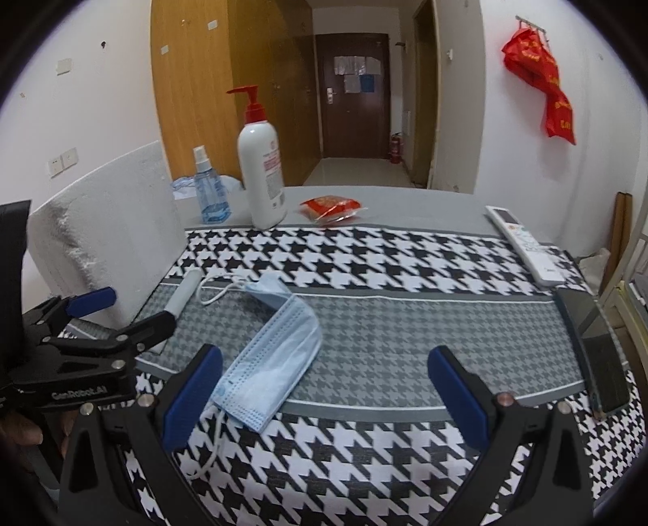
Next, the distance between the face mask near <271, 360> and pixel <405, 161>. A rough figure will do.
11 feet
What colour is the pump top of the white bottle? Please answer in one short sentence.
The pump top of the white bottle is red.
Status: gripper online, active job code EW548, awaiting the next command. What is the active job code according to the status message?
The code is EW548.
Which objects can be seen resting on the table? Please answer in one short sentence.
The table holds a white pump bottle, a clear blue spray bottle, a small red packet, a face mask, a white remote control, and a dark flat device resembling a phone, among other items.
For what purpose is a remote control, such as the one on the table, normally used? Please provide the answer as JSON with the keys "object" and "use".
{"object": "remote control", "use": "operating an electronic appliance from a distance"}
